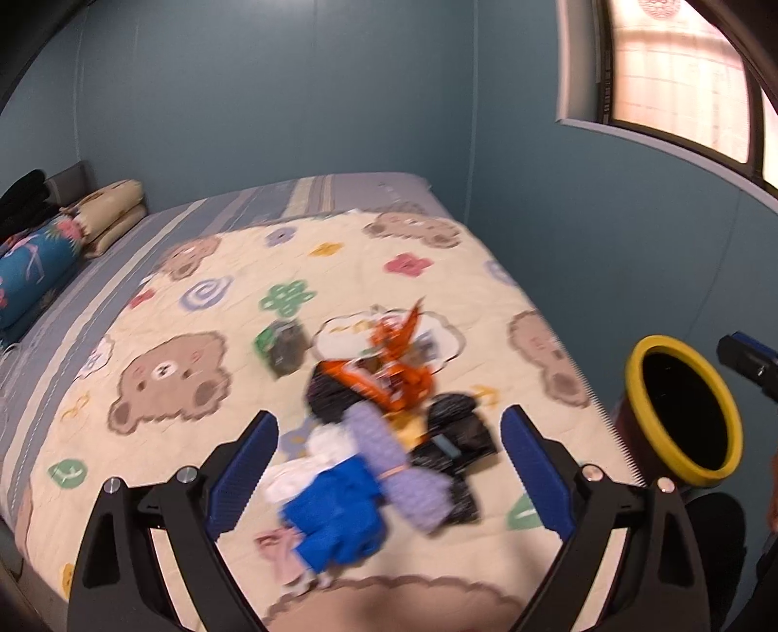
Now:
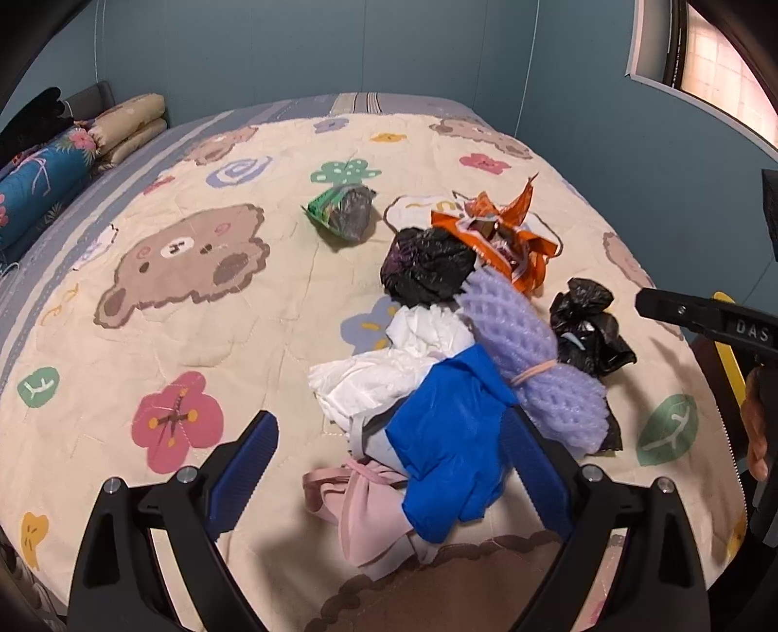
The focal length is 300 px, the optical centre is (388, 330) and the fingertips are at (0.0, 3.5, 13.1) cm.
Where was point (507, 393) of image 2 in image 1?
[371, 487]
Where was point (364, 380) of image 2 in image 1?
[288, 479]
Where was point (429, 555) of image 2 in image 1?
[324, 583]
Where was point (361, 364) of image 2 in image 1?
[287, 469]
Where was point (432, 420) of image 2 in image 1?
[311, 507]
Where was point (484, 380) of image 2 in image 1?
[352, 481]
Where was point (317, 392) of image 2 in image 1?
[262, 486]
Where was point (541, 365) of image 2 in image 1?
[393, 469]
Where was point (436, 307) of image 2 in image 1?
[338, 426]
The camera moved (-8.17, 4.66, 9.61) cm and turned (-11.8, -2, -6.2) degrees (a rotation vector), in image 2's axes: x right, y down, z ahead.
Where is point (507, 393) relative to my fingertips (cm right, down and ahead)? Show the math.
In image 1: (371, 487)
Lens distortion: too large to triangulate
Depth by eye ≈ 14.7 cm
Right of the camera ≈ 6.3 cm
Down from the camera ≈ 3.3 cm
From the fingertips = (right, down, depth) − fingertips = (6.3, 3.3, 14.7) − (0.0, 3.5, 13.1) = (6.3, -0.2, 1.6) cm
Between the fingers? no
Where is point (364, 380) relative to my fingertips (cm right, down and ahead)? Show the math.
In image 1: (288, 479)
Lens distortion: too large to triangulate
Depth by eye ≈ 16.9 cm
Right of the camera = (x − centre x) × depth ÷ focal length = (364 − 388) × 16.9 ÷ 300 = -1.4 cm
Down from the camera = (y − centre y) × depth ÷ focal length = (380 − 330) × 16.9 ÷ 300 = 2.8 cm
From the fingertips = (right, down, depth) − fingertips = (-1.4, 2.8, 16.9) − (0.0, 3.5, 13.1) = (-1.4, -0.7, 3.8) cm
Between the fingers? no
